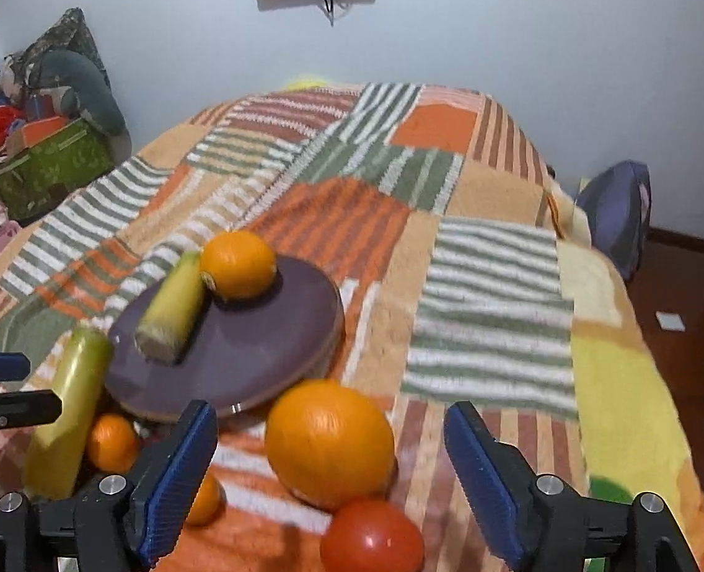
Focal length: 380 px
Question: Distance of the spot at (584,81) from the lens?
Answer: Roughly 106.4 centimeters.

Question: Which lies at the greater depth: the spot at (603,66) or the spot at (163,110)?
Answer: The spot at (163,110).

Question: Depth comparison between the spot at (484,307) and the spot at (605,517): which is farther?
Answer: The spot at (484,307).

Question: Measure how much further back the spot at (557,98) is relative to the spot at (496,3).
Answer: Roughly 17.4 centimeters.

